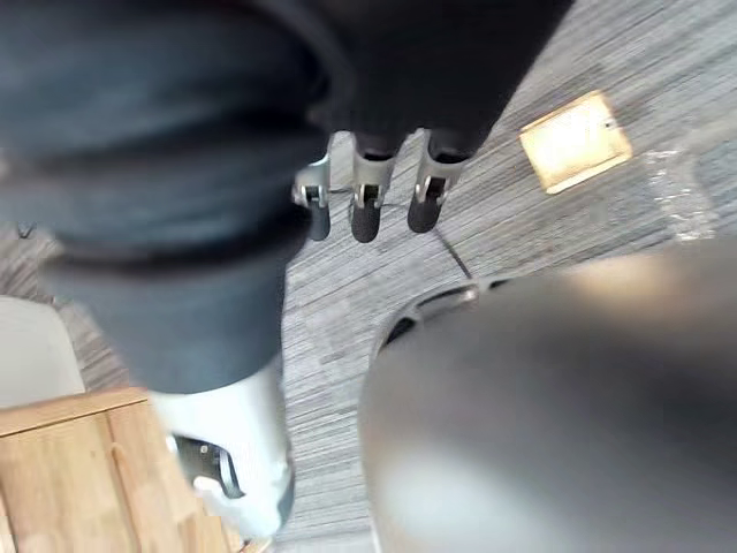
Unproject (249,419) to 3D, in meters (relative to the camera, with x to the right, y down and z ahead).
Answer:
(-0.020, 0.024, 0.063)

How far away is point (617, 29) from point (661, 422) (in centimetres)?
70.1

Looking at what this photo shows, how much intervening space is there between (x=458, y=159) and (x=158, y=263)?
0.100m

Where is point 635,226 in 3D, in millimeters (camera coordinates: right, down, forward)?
(402, -92, 503)

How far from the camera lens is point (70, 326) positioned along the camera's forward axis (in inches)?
42.35

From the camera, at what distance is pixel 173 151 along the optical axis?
4.0cm

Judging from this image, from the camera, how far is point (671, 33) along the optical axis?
1.601 ft

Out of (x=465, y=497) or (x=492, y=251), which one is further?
(x=492, y=251)

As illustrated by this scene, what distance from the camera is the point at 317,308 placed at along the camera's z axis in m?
0.719

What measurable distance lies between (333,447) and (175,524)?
30.8 cm

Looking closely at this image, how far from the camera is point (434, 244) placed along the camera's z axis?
0.622 m

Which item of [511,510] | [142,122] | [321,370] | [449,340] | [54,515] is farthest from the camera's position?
[321,370]

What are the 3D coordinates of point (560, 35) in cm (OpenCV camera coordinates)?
(32.1, -40.6, 54.8)

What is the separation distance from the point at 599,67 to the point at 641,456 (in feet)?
2.199

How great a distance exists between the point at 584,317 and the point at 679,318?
2.0 centimetres

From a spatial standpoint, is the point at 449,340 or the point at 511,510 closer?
the point at 511,510

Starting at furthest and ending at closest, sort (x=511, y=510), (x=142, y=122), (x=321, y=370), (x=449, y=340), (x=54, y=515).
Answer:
(x=321, y=370) → (x=54, y=515) → (x=449, y=340) → (x=511, y=510) → (x=142, y=122)

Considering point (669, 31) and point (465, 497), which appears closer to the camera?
point (465, 497)

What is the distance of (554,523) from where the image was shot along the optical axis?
0.217 feet

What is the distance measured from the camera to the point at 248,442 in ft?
0.213

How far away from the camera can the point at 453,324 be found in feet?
0.412

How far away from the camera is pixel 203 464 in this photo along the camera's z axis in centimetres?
6.3

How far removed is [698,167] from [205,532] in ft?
3.337
